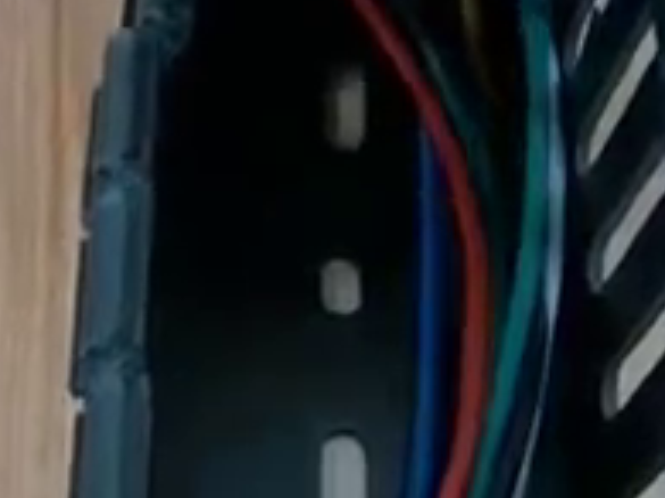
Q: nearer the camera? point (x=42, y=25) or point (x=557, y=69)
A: Point (x=557, y=69).
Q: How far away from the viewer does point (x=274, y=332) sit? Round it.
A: Around 11 centimeters.
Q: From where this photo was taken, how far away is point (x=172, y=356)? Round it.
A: Around 11 centimeters.
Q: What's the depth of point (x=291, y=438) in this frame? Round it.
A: Around 11 centimeters.
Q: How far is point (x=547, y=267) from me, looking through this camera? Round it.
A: Around 11 centimeters.
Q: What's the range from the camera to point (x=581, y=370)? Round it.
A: Around 11 centimeters.
